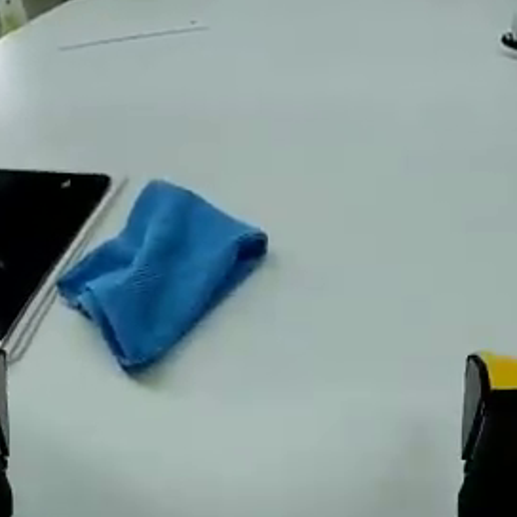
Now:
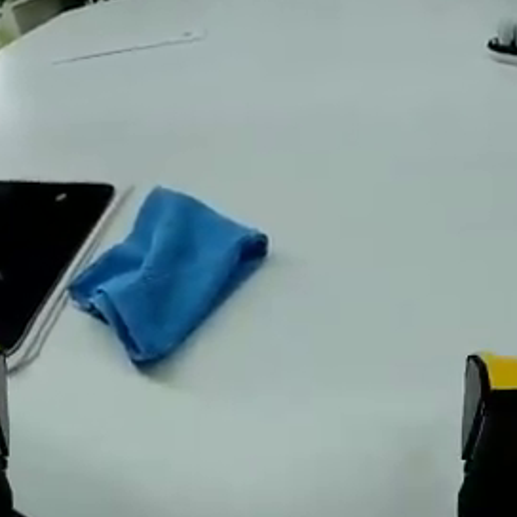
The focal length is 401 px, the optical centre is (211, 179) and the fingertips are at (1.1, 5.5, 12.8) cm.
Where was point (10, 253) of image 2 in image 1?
[11, 241]
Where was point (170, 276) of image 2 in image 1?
[162, 275]
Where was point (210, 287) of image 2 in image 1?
[204, 288]
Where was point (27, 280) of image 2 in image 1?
[21, 271]
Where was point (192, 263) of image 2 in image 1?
[186, 261]
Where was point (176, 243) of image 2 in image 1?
[169, 240]
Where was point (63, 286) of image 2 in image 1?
[53, 279]
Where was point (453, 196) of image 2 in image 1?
[463, 197]
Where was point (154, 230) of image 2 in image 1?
[148, 226]
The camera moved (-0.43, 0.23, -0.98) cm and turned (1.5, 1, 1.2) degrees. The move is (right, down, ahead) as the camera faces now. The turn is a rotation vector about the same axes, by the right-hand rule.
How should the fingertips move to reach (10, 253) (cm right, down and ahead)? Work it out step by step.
Same point in image 1: (11, 241)
Lens distortion: too large to triangulate
Depth by eye: about 25.6 cm
Right of the camera: about -14.3 cm
Down from the camera: about 5.3 cm
Offset = (right, down, depth) - fingertips = (-14.3, 5.3, 25.6) - (1.1, 5.5, 12.8) = (-15.4, -0.2, 12.8) cm
Would the fingertips close on that exact spot? no
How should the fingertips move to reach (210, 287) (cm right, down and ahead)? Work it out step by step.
Same point in image 1: (204, 288)
Lens distortion: too large to triangulate
Depth by eye: about 19.4 cm
Right of the camera: about -0.1 cm
Down from the camera: about 5.4 cm
Offset = (right, down, depth) - fingertips = (-0.1, 5.4, 19.4) - (1.1, 5.5, 12.8) = (-1.2, -0.1, 6.6) cm
Would the fingertips close on that exact spot? no
